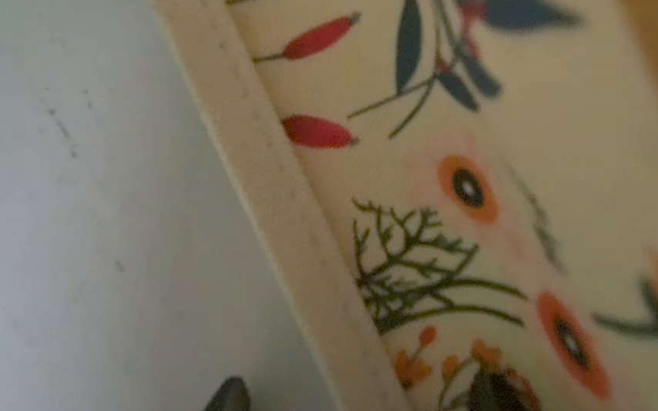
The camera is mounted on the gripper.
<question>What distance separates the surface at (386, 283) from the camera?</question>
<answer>10.1 cm</answer>
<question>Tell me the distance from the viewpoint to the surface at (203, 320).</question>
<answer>10.9 cm</answer>
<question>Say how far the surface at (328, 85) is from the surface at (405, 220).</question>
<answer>2.8 cm</answer>
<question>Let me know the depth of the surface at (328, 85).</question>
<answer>9.5 cm</answer>
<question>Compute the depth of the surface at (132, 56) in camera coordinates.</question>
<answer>10.3 cm</answer>
